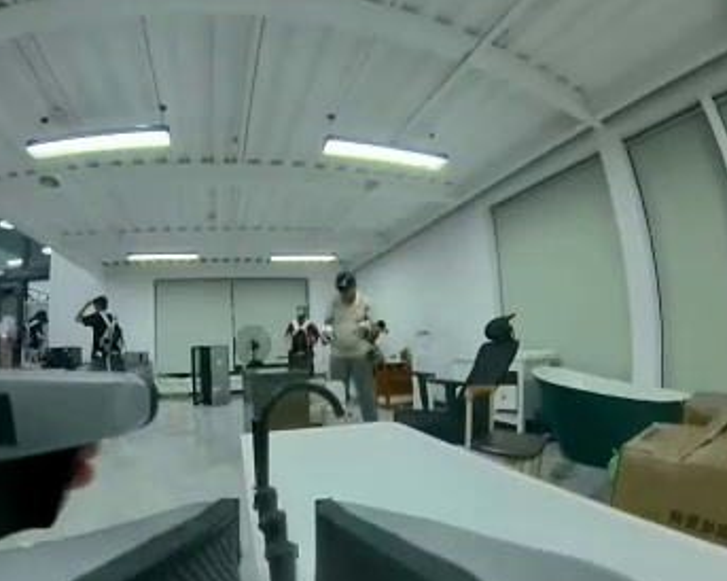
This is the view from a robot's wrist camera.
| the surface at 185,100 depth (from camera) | 2.167 metres. |
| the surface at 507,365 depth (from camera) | 1.901 metres. |
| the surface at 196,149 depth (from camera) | 2.782 metres. |
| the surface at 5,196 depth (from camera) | 2.289 metres. |
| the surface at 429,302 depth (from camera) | 4.828 metres. |
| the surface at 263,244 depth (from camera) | 5.129 metres. |
